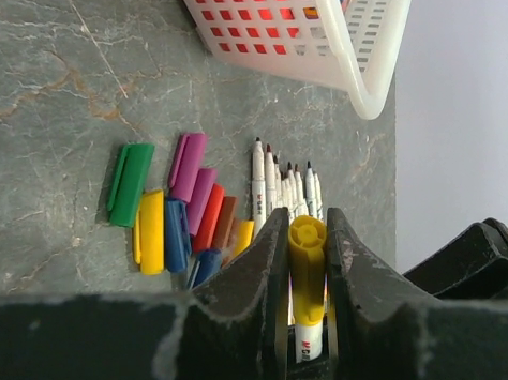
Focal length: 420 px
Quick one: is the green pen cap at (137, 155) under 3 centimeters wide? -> Yes
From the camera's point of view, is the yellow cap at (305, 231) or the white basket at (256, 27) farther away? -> The white basket
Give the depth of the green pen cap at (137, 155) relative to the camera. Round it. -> 8 inches
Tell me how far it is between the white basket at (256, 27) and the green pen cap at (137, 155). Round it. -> 3 inches
